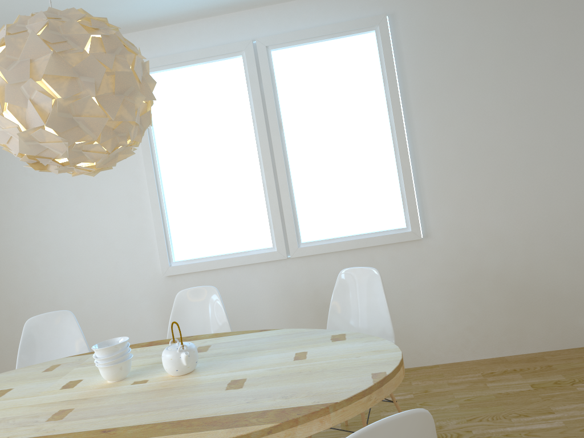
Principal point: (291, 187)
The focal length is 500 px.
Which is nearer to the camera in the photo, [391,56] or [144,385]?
[144,385]

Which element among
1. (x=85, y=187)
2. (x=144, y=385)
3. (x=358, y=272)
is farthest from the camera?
(x=85, y=187)

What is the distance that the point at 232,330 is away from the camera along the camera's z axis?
3.69 m

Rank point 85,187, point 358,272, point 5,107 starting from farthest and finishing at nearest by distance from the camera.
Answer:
1. point 85,187
2. point 358,272
3. point 5,107

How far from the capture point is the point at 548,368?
10.6 feet

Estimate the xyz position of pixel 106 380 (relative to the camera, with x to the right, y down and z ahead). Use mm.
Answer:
(-768, 800, 2093)

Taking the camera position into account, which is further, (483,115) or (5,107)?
(483,115)

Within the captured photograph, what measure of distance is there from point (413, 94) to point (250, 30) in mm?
1243

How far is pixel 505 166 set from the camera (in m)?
3.48

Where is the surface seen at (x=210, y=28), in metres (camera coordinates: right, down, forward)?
(-0.59, -1.15, 3.65)

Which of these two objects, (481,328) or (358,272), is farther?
(481,328)

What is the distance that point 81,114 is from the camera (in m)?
1.73

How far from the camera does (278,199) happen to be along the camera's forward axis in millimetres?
3602

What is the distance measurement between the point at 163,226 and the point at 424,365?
2118 millimetres

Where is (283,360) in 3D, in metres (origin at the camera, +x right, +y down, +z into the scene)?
(-0.03, 0.70, 2.03)

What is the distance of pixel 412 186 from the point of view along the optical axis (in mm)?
3495

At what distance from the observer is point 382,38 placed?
3.49 m

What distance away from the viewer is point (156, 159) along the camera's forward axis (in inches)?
145

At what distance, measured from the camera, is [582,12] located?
3.40m

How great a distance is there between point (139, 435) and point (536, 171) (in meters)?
2.99

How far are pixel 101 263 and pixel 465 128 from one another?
282cm

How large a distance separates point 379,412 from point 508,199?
1659mm

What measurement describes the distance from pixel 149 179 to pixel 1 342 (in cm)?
173
